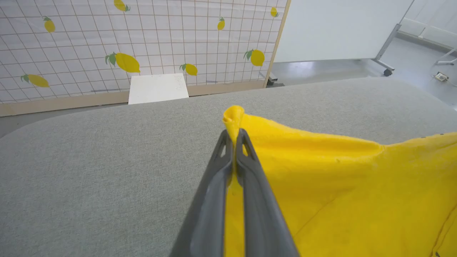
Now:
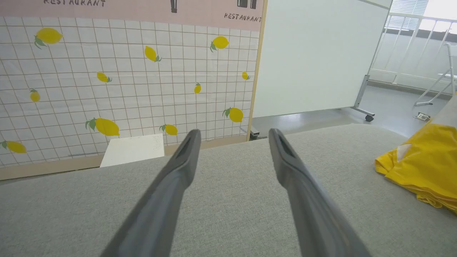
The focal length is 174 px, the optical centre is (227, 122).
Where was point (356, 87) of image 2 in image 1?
[384, 37]
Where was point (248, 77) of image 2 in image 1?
[277, 14]
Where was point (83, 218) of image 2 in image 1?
[156, 146]
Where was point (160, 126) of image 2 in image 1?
[180, 65]
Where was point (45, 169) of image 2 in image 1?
[70, 103]
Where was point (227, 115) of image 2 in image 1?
[248, 57]
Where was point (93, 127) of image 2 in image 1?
[113, 63]
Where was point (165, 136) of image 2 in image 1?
[185, 76]
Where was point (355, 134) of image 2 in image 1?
[386, 87]
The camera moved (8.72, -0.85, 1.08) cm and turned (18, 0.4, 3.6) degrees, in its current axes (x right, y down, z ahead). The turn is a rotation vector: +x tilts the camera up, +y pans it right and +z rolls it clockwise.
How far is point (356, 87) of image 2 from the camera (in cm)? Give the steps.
Same point in image 1: (384, 37)
Lens distortion: too large to triangulate
Depth ~ 146.9 cm
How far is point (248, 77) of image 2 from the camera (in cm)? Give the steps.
Same point in image 1: (277, 14)
Lens distortion: small
With the camera's turn undone = (277, 14) rotated by (-18, -0.4, -3.6) degrees = (265, 77)
Disparity in x = 265 - 248 = 17 px
Pixels from centre = 265 - 227 = 38 px
Depth = (focal length * move right - pixels from centre * move ahead) / disparity = (174 * 8.72 - 38 * 1.08) / 17 = (1517.28 - 41.04) / 17 = 1476.24 / 17 = 86.8 cm
